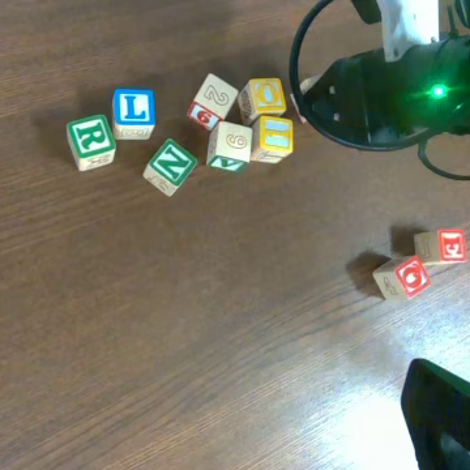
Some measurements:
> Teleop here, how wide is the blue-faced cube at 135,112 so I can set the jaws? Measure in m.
Approx. 0.031 m
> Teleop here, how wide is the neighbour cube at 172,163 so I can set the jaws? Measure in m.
Approx. 0.031 m
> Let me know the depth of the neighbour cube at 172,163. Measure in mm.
Approx. 334 mm
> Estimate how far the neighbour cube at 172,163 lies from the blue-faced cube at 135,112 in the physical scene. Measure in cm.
Approx. 5.0 cm
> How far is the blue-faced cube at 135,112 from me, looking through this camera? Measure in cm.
Approx. 33.2 cm
